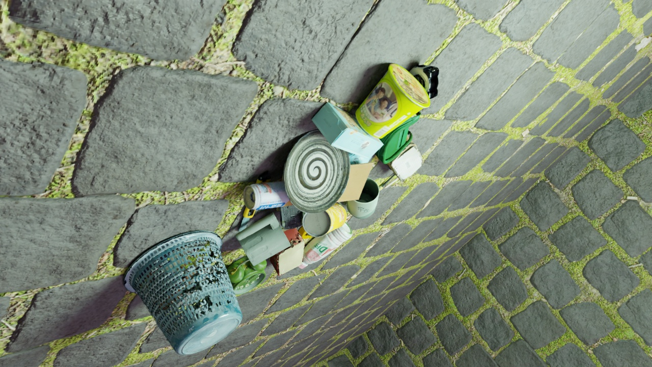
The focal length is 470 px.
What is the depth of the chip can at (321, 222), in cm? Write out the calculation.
Edges: (301, 228), (347, 215)
Actual span parallel to the image plane ≈ 12.0 cm
Span in pixels = sqrt((347 - 301)^2 + (228 - 215)^2) = 48 px
Distance from the camera = focal length * actual span / span in pixels = 470 * 12.0 / 48 = 117.5 cm
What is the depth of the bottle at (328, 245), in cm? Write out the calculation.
Edges: (299, 266), (351, 237)
Actual span parallel to the image plane ≈ 18.0 cm
Span in pixels = sqrt((351 - 299)^2 + (266 - 237)^2) = 60 px
Distance from the camera = focal length * actual span / span in pixels = 470 * 18.0 / 60 = 141.0 cm
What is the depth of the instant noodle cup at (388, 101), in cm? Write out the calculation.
Edges: (363, 130), (416, 78)
Actual span parallel to the image plane ≈ 14.8 cm
Span in pixels = sqrt((416 - 363)^2 + (130 - 78)^2) = 74 px
Distance from the camera = focal length * actual span / span in pixels = 470 * 14.8 / 74 = 94.0 cm
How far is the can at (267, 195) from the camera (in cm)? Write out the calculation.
Edges: (243, 198), (286, 193)
Actual span parallel to the image plane ≈ 9.2 cm
Span in pixels = sqrt((286 - 243)^2 + (198 - 193)^2) = 43 px
Distance from the camera = focal length * actual span / span in pixels = 470 * 9.2 / 43 = 100.6 cm
